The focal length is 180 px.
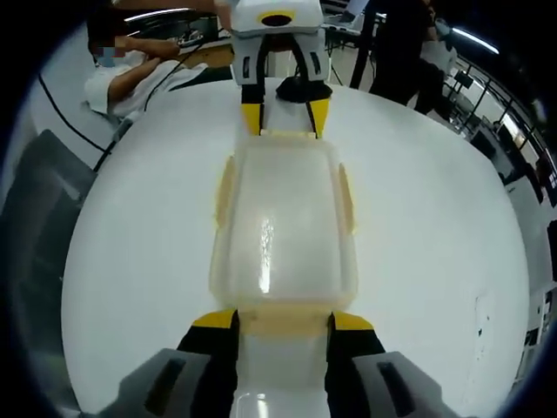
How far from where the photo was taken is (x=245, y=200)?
0.156 meters

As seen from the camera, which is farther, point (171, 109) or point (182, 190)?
point (171, 109)

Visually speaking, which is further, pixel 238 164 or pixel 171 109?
pixel 171 109

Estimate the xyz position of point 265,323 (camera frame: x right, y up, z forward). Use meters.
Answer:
(-0.011, -0.073, 0.119)

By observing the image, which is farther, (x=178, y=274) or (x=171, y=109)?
(x=171, y=109)

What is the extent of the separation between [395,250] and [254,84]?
0.717ft

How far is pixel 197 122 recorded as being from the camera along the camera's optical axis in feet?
0.741

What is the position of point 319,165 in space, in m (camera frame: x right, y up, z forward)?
(0.043, 0.062, 0.188)

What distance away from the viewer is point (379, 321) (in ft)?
0.391

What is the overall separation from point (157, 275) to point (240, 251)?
0.269 feet

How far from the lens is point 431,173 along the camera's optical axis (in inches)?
8.01

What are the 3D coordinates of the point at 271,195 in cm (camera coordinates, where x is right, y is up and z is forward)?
(-0.8, 2.4, 16.1)

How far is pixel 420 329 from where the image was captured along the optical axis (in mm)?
112

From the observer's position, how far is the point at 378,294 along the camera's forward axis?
0.130 meters

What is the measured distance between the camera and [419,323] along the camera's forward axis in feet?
0.378

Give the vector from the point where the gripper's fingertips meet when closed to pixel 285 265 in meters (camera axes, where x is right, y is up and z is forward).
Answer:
(-0.008, 0.025, 0.001)

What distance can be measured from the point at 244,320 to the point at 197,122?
0.265 m

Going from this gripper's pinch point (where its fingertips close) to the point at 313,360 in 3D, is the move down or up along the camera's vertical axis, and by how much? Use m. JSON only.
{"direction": "down", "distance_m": 0.047}

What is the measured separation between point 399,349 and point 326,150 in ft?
0.734

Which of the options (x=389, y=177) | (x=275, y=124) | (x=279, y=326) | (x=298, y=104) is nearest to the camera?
(x=279, y=326)

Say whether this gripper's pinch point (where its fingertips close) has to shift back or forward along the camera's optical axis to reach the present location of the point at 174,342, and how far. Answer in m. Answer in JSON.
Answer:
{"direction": "back", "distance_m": 0.022}

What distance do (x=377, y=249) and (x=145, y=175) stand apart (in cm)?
27.1

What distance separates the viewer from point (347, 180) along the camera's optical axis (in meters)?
0.181

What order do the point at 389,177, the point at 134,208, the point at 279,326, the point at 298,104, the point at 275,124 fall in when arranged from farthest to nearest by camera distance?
the point at 298,104 → the point at 275,124 → the point at 389,177 → the point at 134,208 → the point at 279,326

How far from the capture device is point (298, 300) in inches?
4.82

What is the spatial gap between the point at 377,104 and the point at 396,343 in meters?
0.409

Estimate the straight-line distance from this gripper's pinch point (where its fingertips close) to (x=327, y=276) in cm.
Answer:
2.8
